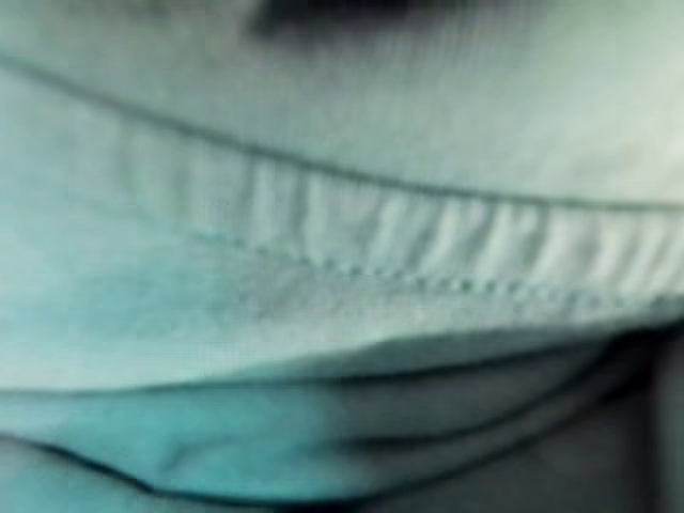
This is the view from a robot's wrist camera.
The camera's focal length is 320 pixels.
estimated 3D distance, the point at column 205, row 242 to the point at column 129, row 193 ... 16 mm
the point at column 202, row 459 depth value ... 71 mm
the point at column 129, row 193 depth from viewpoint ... 64 mm
